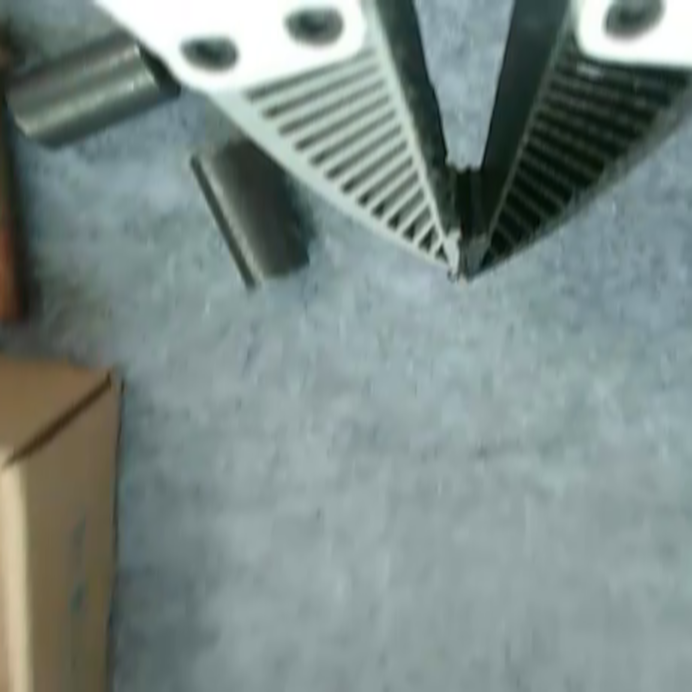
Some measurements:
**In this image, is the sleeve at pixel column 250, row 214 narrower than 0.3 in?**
No.

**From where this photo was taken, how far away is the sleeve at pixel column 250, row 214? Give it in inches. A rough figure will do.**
Roughly 6 in.

